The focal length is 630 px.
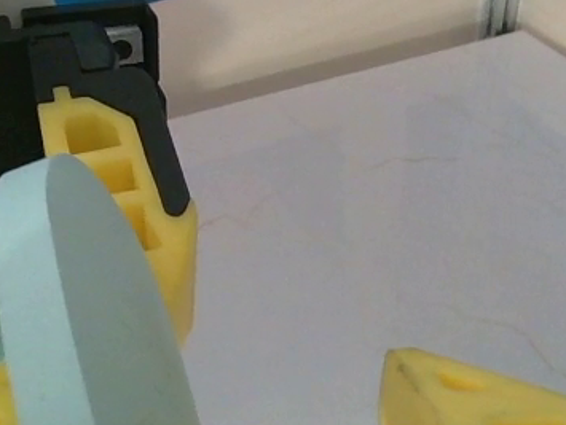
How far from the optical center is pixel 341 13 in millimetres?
805

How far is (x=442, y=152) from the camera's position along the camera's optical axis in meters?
0.67

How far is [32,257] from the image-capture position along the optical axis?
0.07m

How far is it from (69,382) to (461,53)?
0.82m

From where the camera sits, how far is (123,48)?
0.16 meters

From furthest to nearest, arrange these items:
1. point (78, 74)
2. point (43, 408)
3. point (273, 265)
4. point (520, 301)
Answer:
point (273, 265) → point (520, 301) → point (78, 74) → point (43, 408)

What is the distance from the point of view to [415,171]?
0.65 m

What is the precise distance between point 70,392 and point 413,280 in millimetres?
497

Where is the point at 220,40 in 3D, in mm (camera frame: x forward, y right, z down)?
(769, -78, -217)

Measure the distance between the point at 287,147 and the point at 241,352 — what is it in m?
0.27

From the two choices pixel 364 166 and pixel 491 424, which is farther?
pixel 364 166

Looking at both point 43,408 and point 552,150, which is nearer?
point 43,408

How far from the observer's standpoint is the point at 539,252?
555 millimetres

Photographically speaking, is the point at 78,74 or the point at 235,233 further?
the point at 235,233

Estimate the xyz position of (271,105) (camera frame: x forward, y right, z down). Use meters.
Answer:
(0.755, -0.014, -0.130)

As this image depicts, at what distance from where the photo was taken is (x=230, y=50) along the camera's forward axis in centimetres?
78.2

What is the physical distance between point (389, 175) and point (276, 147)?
0.426 ft

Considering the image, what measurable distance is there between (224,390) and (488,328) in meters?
0.21

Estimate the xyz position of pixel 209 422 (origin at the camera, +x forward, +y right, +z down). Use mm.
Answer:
(458, -53, 149)

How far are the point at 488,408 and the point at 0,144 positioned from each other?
12.6 cm

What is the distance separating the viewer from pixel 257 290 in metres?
0.54

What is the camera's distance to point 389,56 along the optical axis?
0.88 metres

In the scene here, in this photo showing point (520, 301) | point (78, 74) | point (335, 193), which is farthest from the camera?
point (335, 193)
